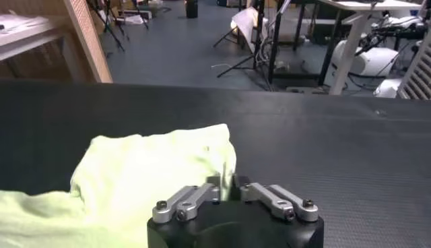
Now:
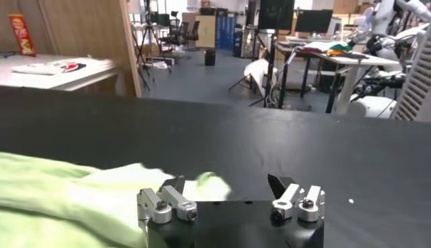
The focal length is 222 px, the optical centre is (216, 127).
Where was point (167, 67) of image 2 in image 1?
[143, 21]
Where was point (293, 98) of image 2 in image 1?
[285, 52]
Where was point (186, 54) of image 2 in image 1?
[164, 5]
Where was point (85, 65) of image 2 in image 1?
[3, 27]
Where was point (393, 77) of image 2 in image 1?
[413, 25]
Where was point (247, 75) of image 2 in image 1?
[234, 28]
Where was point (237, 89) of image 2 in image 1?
[223, 45]
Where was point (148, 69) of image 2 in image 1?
[122, 26]
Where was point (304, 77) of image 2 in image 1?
[298, 27]
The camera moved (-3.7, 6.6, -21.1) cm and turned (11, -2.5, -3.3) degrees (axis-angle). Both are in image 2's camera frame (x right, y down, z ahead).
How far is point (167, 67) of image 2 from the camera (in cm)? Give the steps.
Same point in image 1: (143, 21)
Lens distortion: small
With the camera's turn undone = (143, 21) rotated by (-11, 2.5, 3.3) degrees = (163, 67)
Shift in x = 163 - 167 = -4 px, too small to triangulate
Depth ≈ 474.8 cm
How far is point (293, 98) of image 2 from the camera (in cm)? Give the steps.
Same point in image 1: (285, 52)
Lens distortion: small
With the camera's turn undone = (285, 52) rotated by (-11, 2.5, 3.3) degrees = (295, 101)
Shift in y = 101 - 98 = 3 px, too small to triangulate
Depth ≈ 312.0 cm
